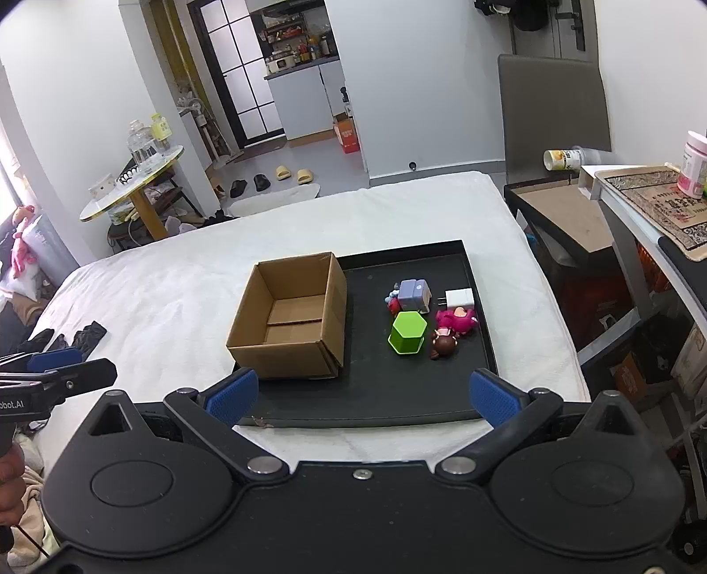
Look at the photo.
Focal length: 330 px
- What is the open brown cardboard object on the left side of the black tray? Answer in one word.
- Box
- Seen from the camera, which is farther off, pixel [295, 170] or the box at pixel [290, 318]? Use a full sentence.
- Between pixel [295, 170] and the box at pixel [290, 318], the one lying at greater depth is pixel [295, 170].
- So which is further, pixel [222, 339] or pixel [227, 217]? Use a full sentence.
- When pixel [222, 339] and pixel [227, 217] are compared by camera distance, the farther is pixel [227, 217].
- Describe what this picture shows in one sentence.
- A black tray with an open cardboard box and a few small colourful items sits on a white-covered surface in a home, with black robot equipment in the foreground.
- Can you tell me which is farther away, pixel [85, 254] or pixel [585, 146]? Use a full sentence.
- Looking at pixel [85, 254] and pixel [585, 146], the one further back is pixel [85, 254].
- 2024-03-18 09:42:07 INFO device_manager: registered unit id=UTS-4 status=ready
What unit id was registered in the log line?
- UTS-4
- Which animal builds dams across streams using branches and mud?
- The beaver
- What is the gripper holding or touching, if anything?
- Nothing that can be seen
